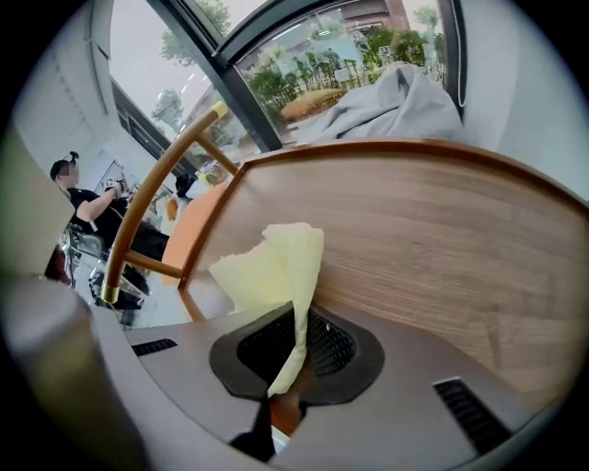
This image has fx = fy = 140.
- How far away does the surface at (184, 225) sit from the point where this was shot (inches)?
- About 20.7in
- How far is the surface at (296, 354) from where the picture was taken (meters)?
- About 0.091m
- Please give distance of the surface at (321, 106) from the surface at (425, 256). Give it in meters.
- About 1.345m
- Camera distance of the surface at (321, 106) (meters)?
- About 0.895m
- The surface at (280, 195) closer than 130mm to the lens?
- No
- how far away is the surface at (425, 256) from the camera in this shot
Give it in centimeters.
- About 8.2cm
